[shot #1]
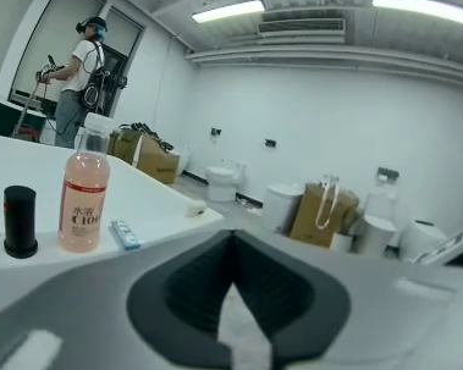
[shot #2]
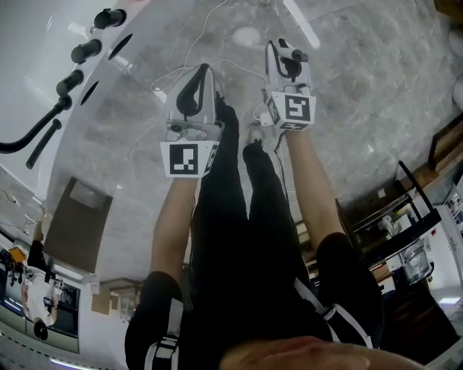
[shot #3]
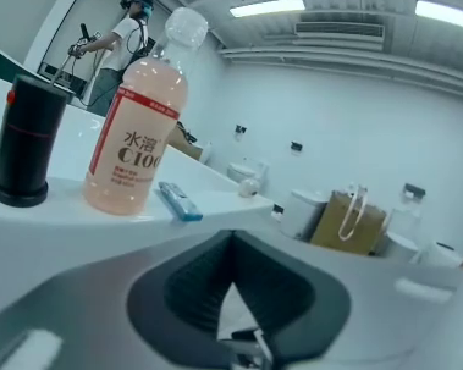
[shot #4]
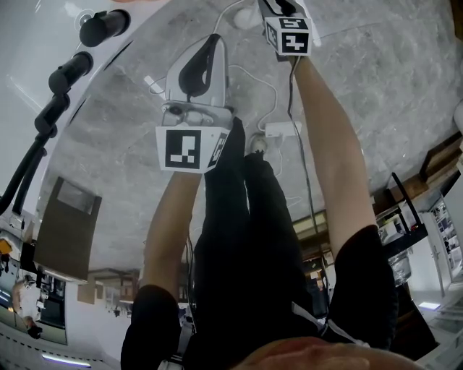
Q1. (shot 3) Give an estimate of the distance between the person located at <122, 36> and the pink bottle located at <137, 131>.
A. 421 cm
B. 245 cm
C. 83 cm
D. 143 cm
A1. D

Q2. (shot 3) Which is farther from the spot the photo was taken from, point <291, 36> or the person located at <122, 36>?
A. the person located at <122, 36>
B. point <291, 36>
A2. B

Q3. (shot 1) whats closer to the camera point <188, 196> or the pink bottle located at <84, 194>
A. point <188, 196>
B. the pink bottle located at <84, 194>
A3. B

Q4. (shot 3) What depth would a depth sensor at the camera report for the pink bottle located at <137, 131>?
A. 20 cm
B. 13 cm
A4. B

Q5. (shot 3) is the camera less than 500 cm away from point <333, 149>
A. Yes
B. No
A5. A

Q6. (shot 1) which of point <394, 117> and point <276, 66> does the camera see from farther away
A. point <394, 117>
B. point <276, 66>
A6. B

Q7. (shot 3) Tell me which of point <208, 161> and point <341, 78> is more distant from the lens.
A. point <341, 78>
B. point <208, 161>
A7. B

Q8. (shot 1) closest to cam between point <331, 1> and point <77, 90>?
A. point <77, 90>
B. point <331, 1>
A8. A

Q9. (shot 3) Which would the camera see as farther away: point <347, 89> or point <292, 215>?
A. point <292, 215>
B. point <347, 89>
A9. B

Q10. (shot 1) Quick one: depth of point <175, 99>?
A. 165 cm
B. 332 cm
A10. B

